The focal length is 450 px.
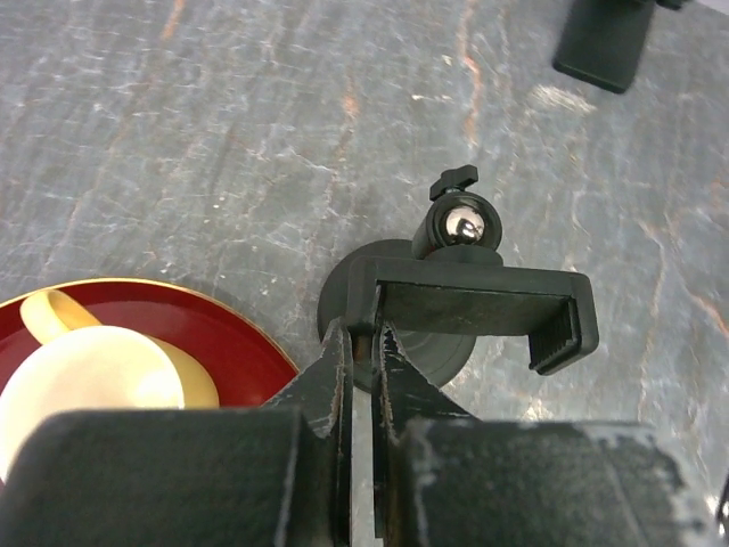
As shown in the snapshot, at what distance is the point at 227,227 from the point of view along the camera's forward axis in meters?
0.332

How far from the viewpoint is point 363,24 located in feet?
1.271

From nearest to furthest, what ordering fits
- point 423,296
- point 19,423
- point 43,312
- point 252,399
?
point 423,296 → point 19,423 → point 43,312 → point 252,399

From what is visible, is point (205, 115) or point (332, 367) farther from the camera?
point (205, 115)

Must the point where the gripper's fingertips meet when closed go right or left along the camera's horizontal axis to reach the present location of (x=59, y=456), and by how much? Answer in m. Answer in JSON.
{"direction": "left", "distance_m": 0.021}

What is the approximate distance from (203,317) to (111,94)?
8.10 inches

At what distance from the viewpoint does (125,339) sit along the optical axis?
20.4 centimetres

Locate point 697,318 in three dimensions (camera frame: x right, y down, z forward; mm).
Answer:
(245, 33, 332)

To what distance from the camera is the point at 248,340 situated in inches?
11.85

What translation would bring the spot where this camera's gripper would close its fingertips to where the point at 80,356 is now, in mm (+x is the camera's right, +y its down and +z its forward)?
(-131, 18, 52)

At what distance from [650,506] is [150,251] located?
1.135ft

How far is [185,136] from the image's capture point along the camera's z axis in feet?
1.148

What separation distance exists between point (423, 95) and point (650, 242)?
21.6 cm

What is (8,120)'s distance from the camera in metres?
0.346

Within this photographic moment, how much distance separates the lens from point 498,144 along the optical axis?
0.362 meters

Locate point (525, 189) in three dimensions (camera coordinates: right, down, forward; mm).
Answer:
(122, -68, 352)

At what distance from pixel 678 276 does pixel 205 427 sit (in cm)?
39.5

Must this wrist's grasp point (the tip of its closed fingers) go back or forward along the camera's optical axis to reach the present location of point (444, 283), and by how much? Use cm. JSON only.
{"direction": "back", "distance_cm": 2.0}

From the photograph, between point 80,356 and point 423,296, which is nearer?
point 423,296

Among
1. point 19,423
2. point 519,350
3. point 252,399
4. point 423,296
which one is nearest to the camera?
point 423,296

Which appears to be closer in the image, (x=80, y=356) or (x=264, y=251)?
(x=80, y=356)

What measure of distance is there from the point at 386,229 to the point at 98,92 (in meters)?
0.258

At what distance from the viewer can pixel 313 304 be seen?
31.9 cm

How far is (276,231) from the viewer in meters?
0.333

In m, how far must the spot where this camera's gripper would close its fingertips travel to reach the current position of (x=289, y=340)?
0.174

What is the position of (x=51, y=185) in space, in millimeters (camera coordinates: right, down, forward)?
(-241, -68, 333)

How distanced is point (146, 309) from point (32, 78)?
8.79 inches
